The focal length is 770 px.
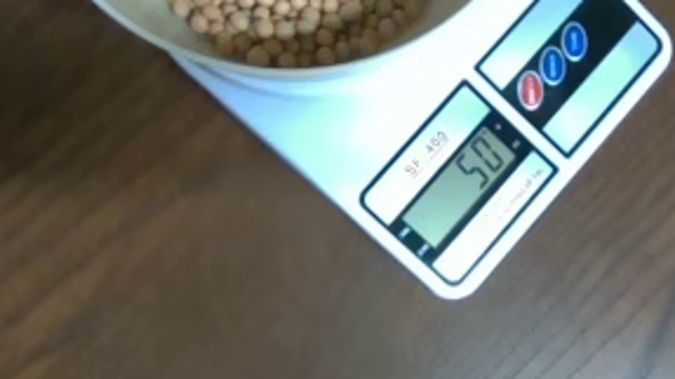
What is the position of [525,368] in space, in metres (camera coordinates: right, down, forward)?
(0.081, 0.077, 0.320)

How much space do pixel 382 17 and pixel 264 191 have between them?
0.090 metres

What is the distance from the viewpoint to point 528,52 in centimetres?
31.6

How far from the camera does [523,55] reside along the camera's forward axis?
31.6 cm

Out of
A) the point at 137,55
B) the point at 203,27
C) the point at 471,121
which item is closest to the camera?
the point at 203,27

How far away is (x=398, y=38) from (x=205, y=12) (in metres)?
0.072

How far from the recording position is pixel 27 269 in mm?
330

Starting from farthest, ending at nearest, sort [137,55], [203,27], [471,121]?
[137,55] > [471,121] > [203,27]

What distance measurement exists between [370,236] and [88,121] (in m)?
0.128

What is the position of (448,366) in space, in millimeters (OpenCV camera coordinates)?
(48, 75, 321)

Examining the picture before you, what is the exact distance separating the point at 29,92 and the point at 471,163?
0.617 feet

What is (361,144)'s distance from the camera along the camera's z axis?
0.311 m

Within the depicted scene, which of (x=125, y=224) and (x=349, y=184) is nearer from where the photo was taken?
(x=349, y=184)

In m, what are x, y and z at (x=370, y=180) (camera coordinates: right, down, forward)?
(0.014, -0.004, 0.310)

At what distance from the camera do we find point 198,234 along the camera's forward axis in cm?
33.0

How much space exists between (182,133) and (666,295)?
222 mm

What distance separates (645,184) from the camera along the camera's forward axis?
32.9 centimetres

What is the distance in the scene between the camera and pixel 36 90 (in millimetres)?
339

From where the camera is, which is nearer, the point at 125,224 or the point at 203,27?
the point at 203,27

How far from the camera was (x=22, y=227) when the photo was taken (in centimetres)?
33.2

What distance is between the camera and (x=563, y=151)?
31.5cm

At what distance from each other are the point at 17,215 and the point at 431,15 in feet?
0.622

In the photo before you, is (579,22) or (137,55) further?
(137,55)
